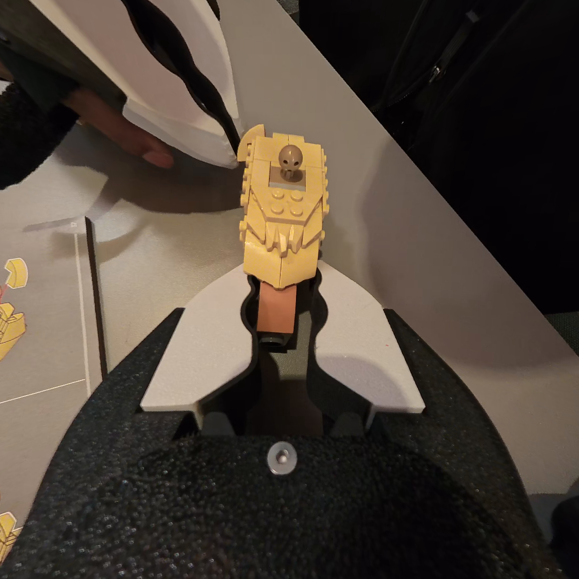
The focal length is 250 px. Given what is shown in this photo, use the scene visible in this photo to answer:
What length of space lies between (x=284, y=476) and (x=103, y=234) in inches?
6.55

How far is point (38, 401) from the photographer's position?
0.394 ft

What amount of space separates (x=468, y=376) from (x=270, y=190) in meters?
0.160

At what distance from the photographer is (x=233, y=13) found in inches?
8.81

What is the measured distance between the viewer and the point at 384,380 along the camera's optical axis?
6.9cm

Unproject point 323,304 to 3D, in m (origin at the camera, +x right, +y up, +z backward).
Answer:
(0.013, -0.006, -0.096)

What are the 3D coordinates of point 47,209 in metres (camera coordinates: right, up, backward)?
(-0.146, 0.049, -0.150)

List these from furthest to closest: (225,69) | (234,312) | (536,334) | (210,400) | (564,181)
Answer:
(536,334) → (564,181) → (225,69) → (234,312) → (210,400)

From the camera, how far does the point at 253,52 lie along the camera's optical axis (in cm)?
21.3

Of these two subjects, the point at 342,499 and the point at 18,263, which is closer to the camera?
the point at 342,499

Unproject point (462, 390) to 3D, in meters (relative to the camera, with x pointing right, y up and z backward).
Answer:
(0.045, -0.026, -0.067)

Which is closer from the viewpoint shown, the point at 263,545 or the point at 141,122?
the point at 263,545

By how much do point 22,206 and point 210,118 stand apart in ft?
0.424

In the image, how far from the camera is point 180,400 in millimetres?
63

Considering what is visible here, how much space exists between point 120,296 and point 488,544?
0.546 ft

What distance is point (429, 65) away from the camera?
17.1 cm

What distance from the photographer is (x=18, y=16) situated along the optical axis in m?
0.077

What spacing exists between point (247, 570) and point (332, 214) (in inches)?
6.81

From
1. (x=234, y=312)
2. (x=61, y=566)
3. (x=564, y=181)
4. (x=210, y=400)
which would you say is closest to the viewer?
(x=61, y=566)

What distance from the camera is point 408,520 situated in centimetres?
4.3

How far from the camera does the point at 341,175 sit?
0.189 m

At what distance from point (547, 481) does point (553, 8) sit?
0.799 feet

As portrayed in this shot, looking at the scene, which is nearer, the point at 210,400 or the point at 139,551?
the point at 139,551
